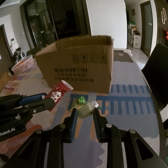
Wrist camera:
* **measured depth of the pink basket seen at (x=23, y=63):** 51.8 cm.
* **measured depth of the spot at pixel (x=35, y=135):** 5.4 cm.
* **measured depth of the pale green candy seen at (x=85, y=109):** 11.7 cm.
* **measured depth of the open cardboard box seen at (x=79, y=67):** 20.1 cm.
* **measured depth of the spot at pixel (x=104, y=144):** 13.8 cm.
* **measured depth of the spot at pixel (x=128, y=81):** 27.3 cm.
